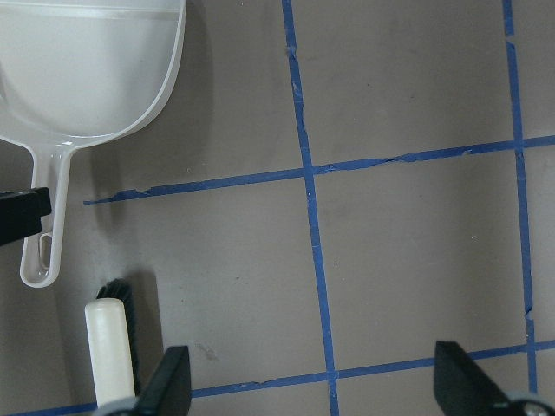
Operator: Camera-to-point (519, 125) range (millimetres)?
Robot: 449
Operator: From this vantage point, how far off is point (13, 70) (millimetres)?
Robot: 430
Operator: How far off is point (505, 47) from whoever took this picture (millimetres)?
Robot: 440
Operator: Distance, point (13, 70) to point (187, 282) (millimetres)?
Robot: 296
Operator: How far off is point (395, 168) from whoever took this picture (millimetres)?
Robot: 450
